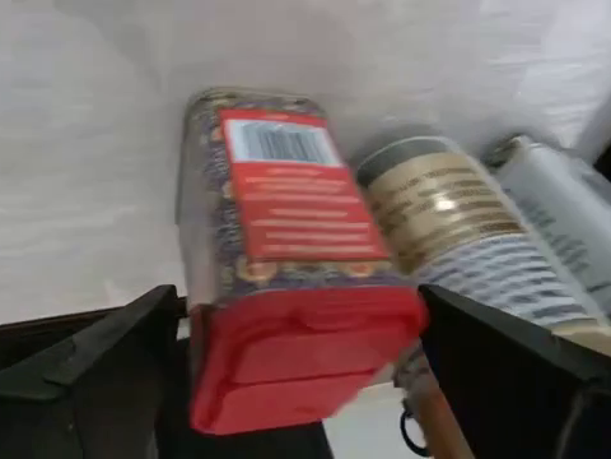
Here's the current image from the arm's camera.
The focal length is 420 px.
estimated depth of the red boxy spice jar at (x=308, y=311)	8.1 cm
